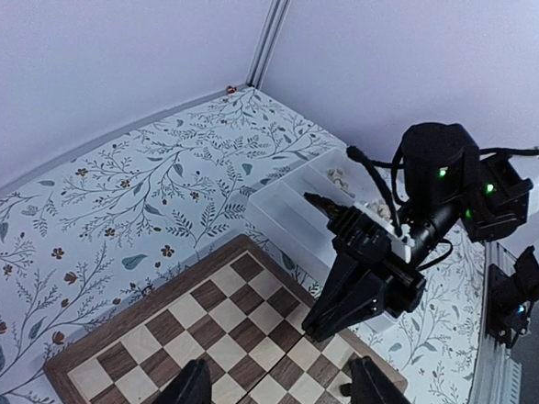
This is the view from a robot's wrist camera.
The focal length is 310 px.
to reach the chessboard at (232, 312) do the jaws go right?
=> No
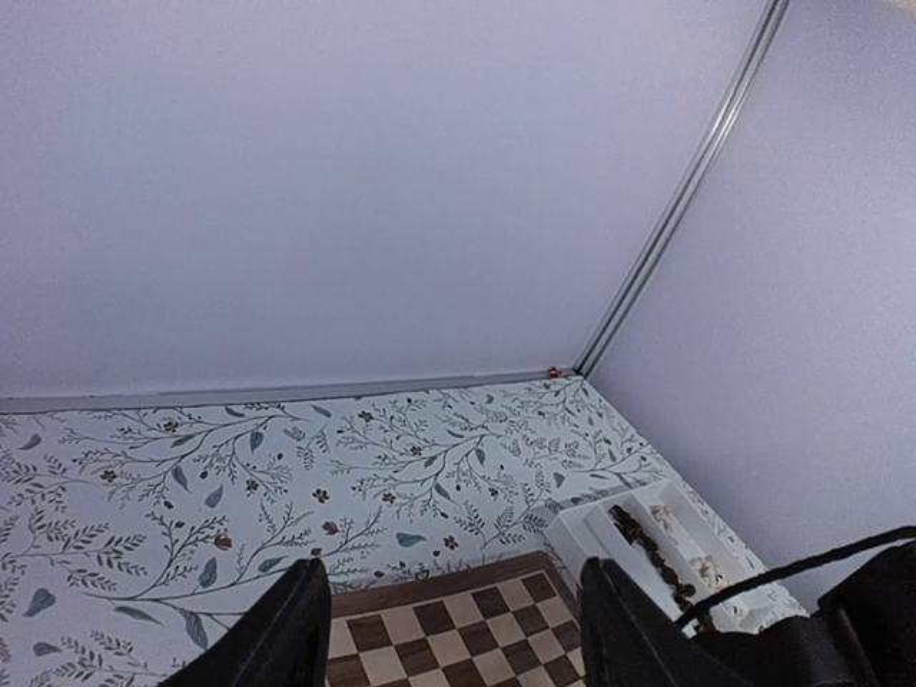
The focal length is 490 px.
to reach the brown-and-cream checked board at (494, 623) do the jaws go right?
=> Yes
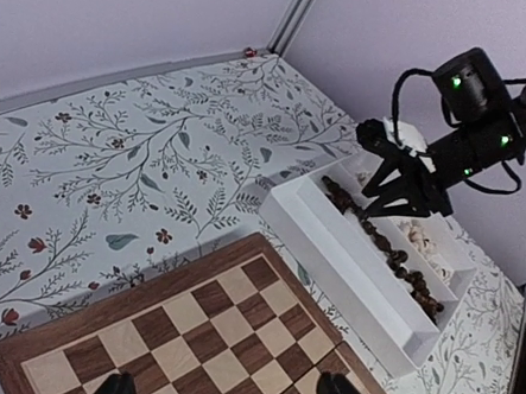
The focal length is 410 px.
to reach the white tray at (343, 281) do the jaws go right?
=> Yes
